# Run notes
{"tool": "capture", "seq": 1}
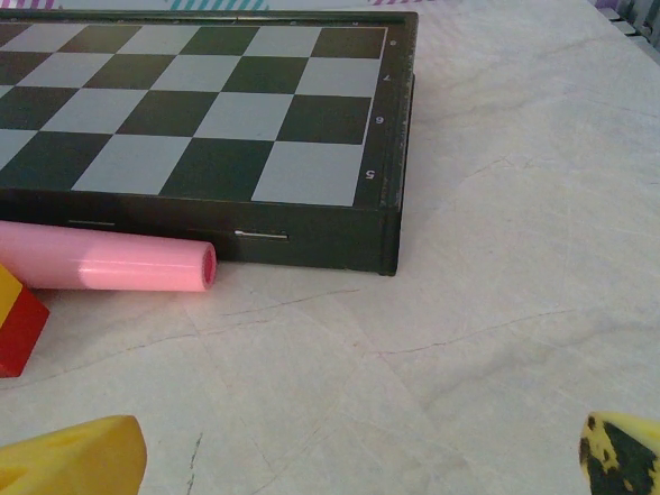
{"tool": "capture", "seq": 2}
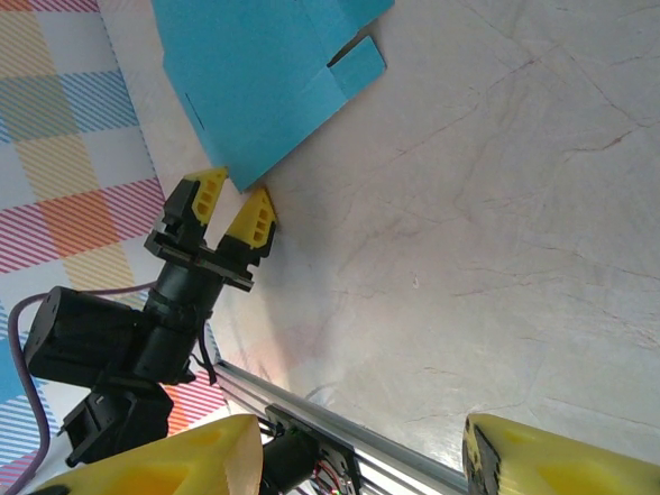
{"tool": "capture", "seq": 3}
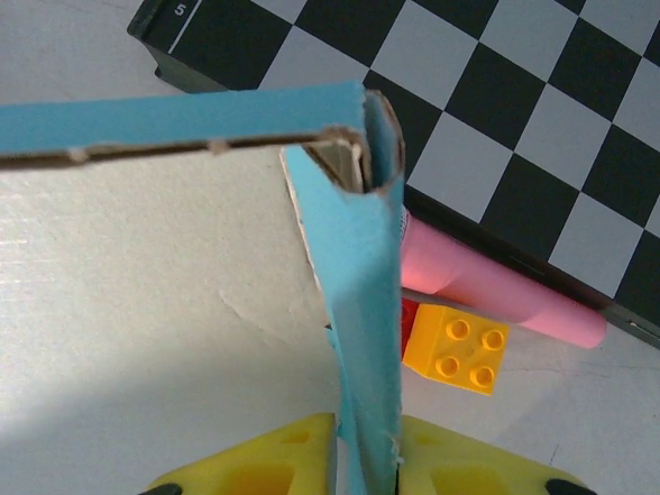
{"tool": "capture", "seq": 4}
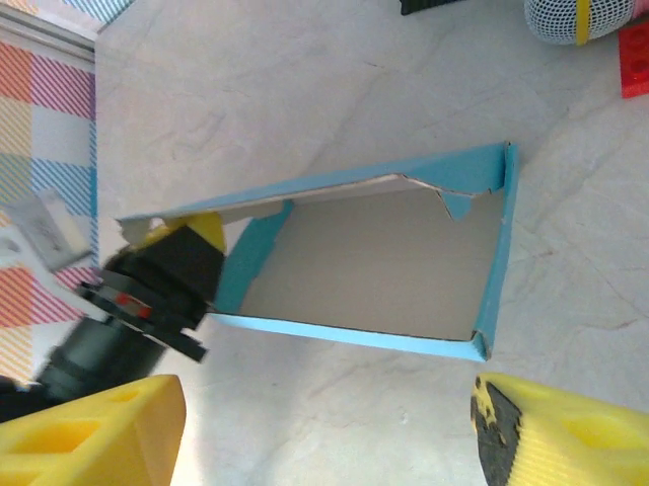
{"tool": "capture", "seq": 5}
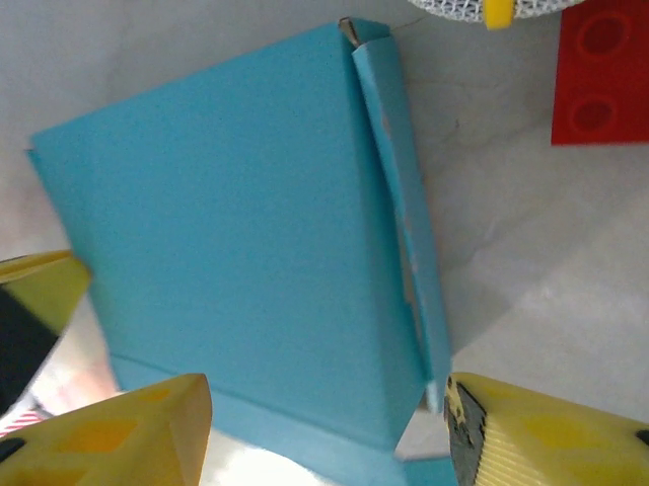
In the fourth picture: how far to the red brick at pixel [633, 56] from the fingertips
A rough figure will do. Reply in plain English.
The red brick at pixel [633, 56] is 24 centimeters away.
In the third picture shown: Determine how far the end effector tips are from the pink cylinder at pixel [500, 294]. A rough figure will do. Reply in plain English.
Around 15 centimeters to the pink cylinder at pixel [500, 294].
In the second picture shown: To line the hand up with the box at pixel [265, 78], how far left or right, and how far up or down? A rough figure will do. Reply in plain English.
Go 7 centimeters left and 6 centimeters up.
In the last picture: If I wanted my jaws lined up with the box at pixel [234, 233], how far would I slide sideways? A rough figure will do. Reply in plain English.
Probably 3 centimeters left.
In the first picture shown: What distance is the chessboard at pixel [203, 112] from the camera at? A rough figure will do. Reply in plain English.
Maybe 22 centimeters.
